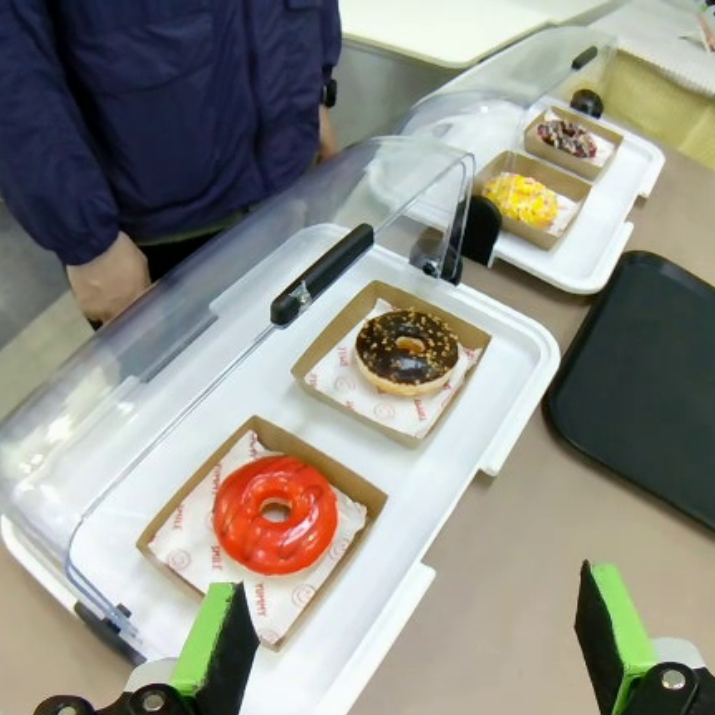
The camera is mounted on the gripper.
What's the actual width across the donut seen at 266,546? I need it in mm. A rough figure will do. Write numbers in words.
Eighty-nine millimetres
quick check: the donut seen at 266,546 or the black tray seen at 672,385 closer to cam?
The donut
